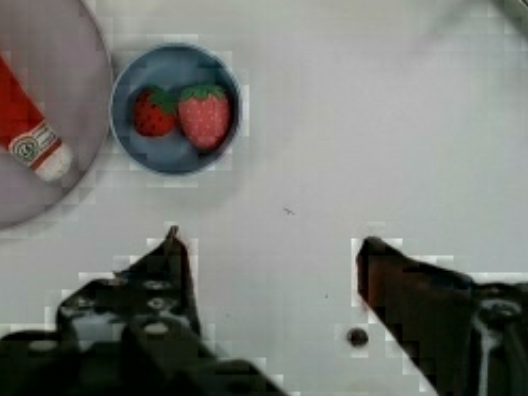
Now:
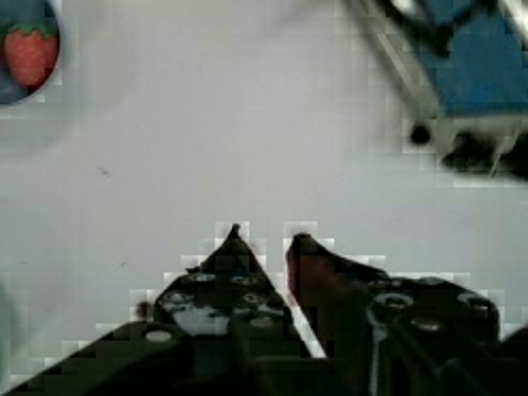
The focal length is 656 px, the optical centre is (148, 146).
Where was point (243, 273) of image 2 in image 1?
on the gripper
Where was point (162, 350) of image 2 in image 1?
on the gripper
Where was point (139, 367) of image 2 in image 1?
on the gripper
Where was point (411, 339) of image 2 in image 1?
on the gripper
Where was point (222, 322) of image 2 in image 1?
on the gripper
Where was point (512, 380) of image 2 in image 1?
on the gripper
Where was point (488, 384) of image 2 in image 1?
on the gripper
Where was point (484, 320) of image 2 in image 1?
on the gripper
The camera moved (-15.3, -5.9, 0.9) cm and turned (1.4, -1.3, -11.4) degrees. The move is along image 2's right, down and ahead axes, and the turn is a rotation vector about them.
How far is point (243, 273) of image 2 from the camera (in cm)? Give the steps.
Same point in image 1: it moves with the camera, so can't triangulate
Depth by eye ≈ 14.2 cm
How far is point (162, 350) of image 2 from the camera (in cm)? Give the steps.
Same point in image 1: it moves with the camera, so can't triangulate
Depth by eye ≈ 10.3 cm
